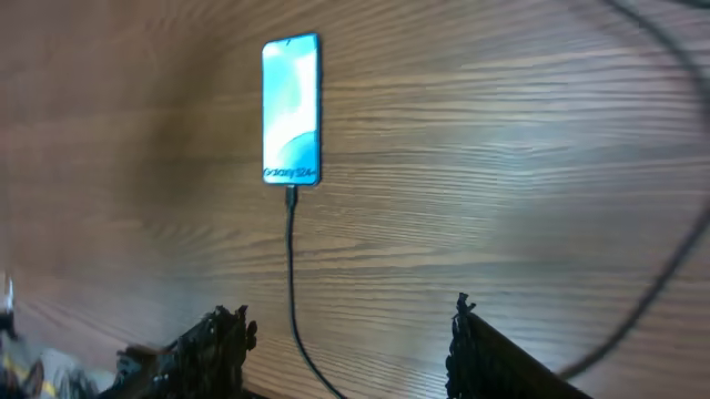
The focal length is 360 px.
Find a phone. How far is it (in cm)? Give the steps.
Location: (292, 53)
Endpoints: (290, 38), (292, 184)
Size in pixels = √((292 − 290)² + (184 − 38)²) = 146 px
Physical size ≈ 15.6 cm
Distance from the camera = focal length × physical size / size in pixels = 360 × 15.6 / 146 = 38.5 cm
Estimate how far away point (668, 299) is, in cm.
25.6
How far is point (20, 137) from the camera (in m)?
0.70
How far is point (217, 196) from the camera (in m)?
0.46
